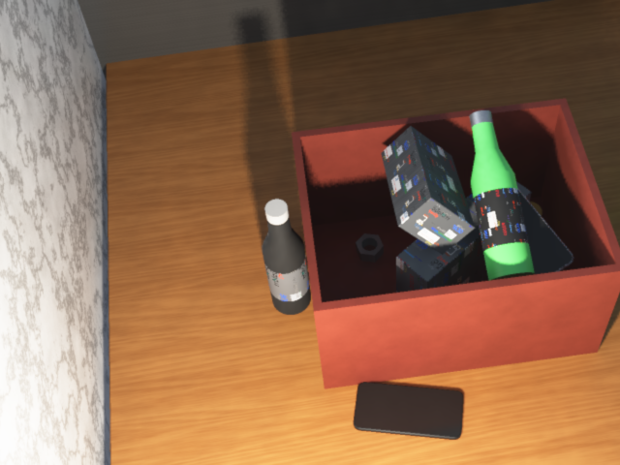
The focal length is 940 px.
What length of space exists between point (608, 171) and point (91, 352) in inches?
34.32

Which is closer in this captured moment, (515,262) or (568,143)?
(515,262)

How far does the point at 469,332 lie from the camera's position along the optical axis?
125.8 centimetres

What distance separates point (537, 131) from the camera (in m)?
1.380

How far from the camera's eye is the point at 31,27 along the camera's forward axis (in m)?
1.306

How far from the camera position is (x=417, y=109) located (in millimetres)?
1646

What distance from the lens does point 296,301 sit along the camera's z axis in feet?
4.582

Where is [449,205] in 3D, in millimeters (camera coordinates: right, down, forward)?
(183, -35, 1225)

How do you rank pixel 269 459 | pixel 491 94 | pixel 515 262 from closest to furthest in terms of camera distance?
pixel 515 262, pixel 269 459, pixel 491 94

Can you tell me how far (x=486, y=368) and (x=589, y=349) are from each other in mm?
150

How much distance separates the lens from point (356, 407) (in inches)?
51.94

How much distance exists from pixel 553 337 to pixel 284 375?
0.388 metres

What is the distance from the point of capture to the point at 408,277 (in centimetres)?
128.4

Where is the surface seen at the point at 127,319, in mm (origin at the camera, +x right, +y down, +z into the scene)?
(-278, 132, 1442)

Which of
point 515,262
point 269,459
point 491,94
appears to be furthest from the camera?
point 491,94

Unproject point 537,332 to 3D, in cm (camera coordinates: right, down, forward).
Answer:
(31.3, 13.8, 127.9)

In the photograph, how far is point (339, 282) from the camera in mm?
1448

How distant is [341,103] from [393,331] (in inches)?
22.36

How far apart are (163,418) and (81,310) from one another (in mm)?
192

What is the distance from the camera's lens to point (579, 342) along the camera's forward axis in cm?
131.7

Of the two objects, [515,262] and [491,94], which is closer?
[515,262]

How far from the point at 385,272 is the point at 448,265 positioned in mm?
202
